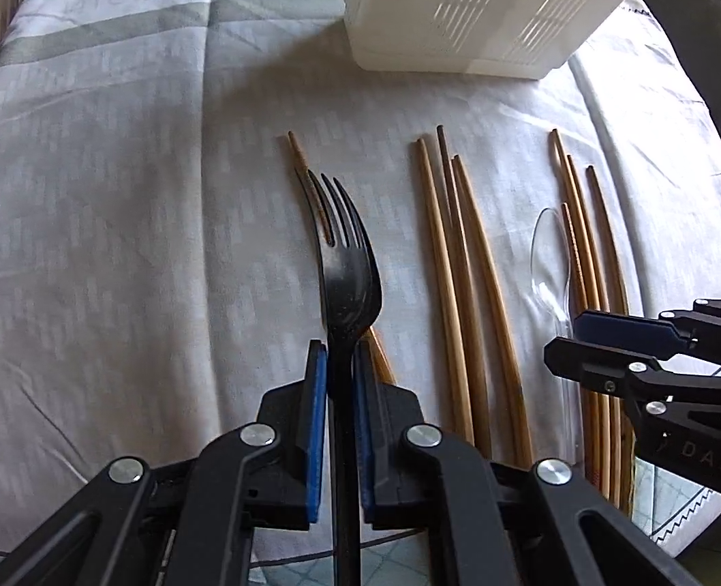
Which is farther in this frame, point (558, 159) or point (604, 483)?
point (558, 159)

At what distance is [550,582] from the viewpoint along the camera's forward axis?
0.055m

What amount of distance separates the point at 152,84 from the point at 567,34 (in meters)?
0.223

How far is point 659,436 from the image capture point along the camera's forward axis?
0.328ft

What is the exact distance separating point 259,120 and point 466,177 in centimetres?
10.4

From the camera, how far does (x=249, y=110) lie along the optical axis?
0.183m

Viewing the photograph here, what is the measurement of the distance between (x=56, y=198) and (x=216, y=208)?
0.268ft

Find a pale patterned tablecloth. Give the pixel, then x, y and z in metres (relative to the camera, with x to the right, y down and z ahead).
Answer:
[123,215], at (-0.104, -0.033, 0.162)

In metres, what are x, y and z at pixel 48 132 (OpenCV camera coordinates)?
(-0.159, -0.078, 0.158)

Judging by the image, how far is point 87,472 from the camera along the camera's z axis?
0.140 meters

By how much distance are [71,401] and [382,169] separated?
177 mm

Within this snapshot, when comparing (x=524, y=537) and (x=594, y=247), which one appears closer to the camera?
(x=524, y=537)

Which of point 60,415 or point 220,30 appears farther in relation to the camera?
point 220,30

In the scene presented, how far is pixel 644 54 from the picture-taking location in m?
0.273

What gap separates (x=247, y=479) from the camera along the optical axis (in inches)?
2.87

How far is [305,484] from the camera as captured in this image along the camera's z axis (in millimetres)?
74

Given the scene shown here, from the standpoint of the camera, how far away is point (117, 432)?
14.7cm

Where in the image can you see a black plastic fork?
(345, 269)

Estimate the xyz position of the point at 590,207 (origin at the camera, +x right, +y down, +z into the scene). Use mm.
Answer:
(136, -47, 217)
